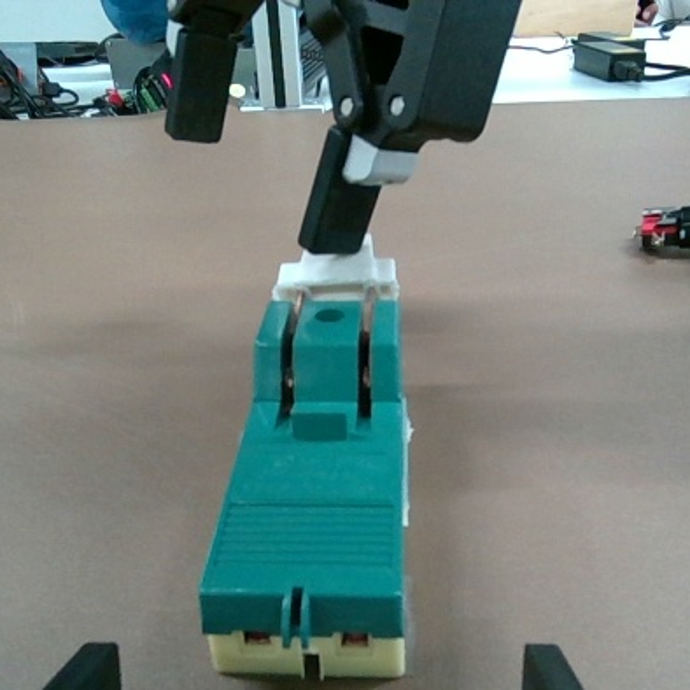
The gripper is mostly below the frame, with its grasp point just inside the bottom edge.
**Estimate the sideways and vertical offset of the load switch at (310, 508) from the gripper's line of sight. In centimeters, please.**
Go 0.2 cm left and 4.4 cm up.

